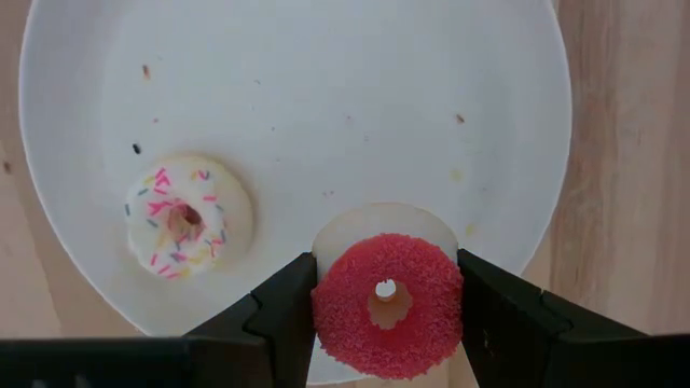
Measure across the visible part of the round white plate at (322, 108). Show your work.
Actual span ~ 19.3 cm
Edges: (29, 168), (565, 168)
Span in the image = 565 - 29 = 536 px
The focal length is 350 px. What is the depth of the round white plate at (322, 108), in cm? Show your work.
Distance from the camera = focal length * actual span / span in the image = 350 * 19.3 / 536 = 12.6 cm
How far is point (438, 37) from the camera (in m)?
0.131
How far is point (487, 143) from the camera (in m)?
0.137
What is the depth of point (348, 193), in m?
0.145
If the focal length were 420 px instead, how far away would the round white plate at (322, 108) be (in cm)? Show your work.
Distance from the camera = focal length * actual span / span in the image = 420 * 19.3 / 536 = 15.1 cm
